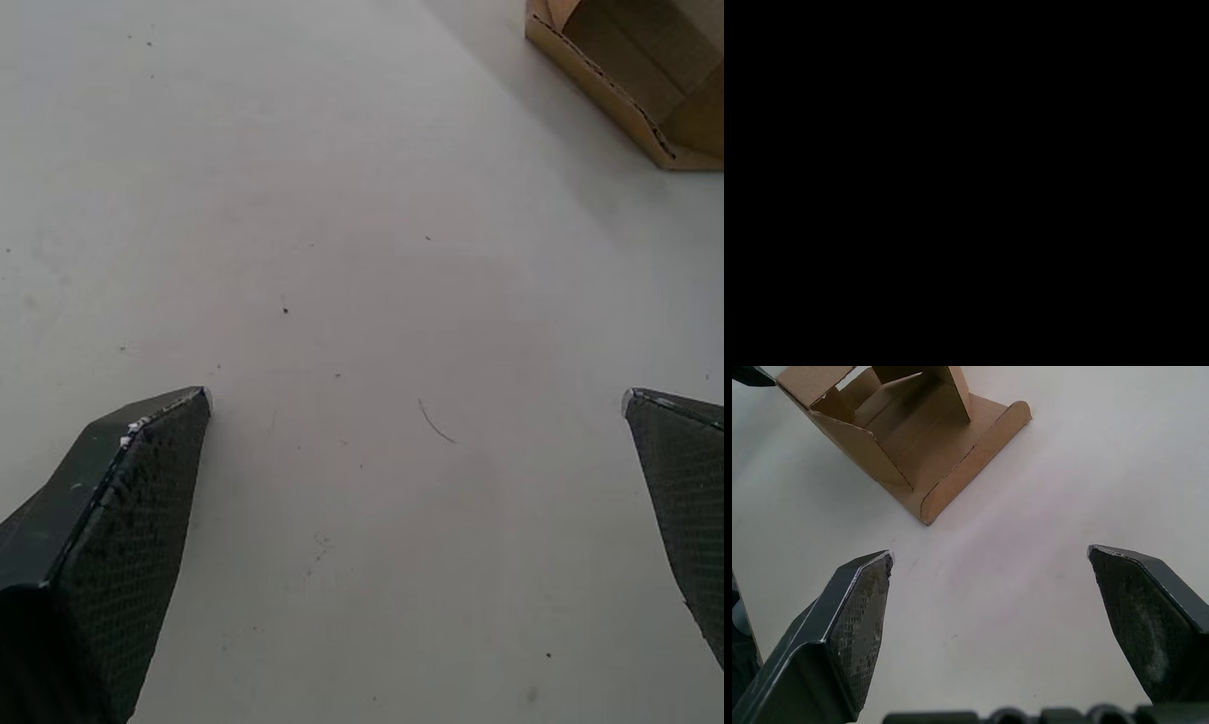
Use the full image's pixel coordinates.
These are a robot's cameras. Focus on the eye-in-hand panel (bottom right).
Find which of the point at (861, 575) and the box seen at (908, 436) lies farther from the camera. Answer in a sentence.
Between the point at (861, 575) and the box seen at (908, 436), the greater distance from the camera belongs to the box seen at (908, 436).
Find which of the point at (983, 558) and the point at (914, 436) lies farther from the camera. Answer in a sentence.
Between the point at (983, 558) and the point at (914, 436), the greater distance from the camera belongs to the point at (914, 436).
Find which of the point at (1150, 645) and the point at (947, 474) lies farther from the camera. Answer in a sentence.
Between the point at (1150, 645) and the point at (947, 474), the greater distance from the camera belongs to the point at (947, 474).
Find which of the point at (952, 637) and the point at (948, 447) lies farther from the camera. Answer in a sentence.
Between the point at (952, 637) and the point at (948, 447), the greater distance from the camera belongs to the point at (948, 447).
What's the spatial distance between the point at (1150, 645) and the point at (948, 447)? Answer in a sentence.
The direct distance between the point at (1150, 645) and the point at (948, 447) works out to 17cm.
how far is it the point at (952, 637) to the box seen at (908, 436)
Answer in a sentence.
As the crow flies, the point at (952, 637) to the box seen at (908, 436) is 16cm.
